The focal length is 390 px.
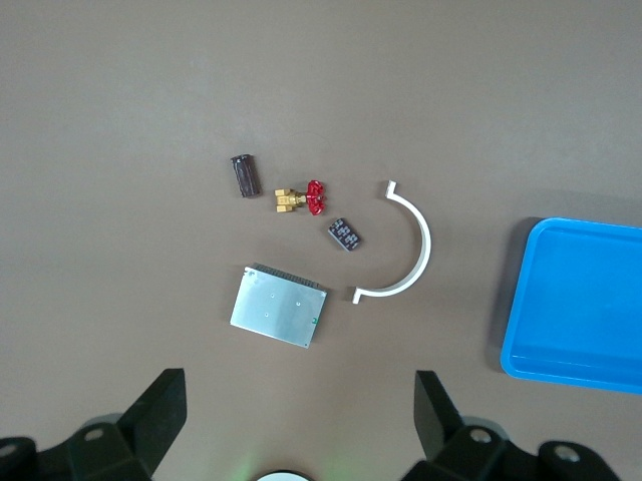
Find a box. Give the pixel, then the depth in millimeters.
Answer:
(278, 311), 603 millimeters

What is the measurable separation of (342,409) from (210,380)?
235 millimetres

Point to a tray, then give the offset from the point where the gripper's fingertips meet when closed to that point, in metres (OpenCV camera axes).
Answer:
[583, 301], offset (0.430, 0.029, 0.460)

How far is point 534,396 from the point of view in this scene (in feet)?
2.17

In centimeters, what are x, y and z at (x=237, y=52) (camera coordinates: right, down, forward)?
(-12.8, -28.3, 56.9)

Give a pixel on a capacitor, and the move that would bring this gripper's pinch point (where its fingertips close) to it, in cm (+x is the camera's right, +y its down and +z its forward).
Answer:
(245, 175), offset (-10.7, -16.5, 41.5)

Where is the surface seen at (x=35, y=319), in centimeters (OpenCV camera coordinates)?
(-49.1, 12.7, 65.5)

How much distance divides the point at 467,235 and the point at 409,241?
92 mm

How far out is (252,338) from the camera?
0.65m

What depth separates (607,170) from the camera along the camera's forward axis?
0.59 m

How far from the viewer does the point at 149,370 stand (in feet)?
2.19

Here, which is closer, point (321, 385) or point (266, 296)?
point (266, 296)

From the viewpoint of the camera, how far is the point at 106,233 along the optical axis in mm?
625

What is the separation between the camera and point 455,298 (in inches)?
24.86

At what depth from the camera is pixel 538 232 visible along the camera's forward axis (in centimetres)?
58.2

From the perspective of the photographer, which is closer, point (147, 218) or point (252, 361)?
point (147, 218)

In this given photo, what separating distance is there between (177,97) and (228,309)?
340 millimetres

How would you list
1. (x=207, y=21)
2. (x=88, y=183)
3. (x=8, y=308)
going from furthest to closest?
(x=8, y=308), (x=88, y=183), (x=207, y=21)

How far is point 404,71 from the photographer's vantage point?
0.57 metres

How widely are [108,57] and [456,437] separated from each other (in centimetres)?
67.6
